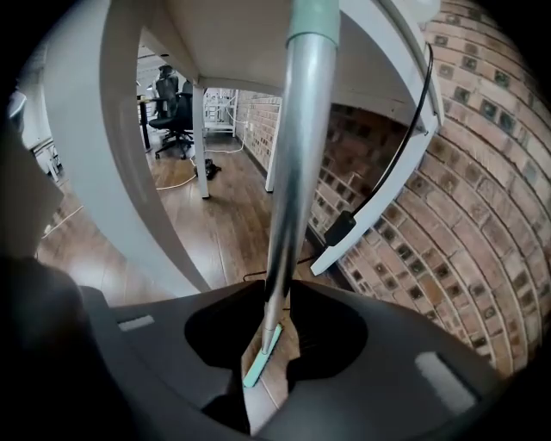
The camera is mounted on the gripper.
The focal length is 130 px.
Estimate the distance that separates the surface at (270, 126) and the surface at (184, 210).

Approximately 0.955 metres.

From the camera, how far is the surface at (372, 170)?

Approximately 0.380 metres.

Give me the range from the camera to the surface at (264, 185).

Approximately 1.149 metres.

I want to know how far the surface at (226, 237) is from the camera.

Approximately 0.684 metres.

please estimate depth for the surface at (184, 210)

Approximately 0.749 metres.

Is it the case that the surface at (358, 247) is closer to the camera than the surface at (270, 126)? (yes/no)

Yes.

is the surface at (383, 158) further away than 0.21 metres from cam
(yes/no)

Yes.

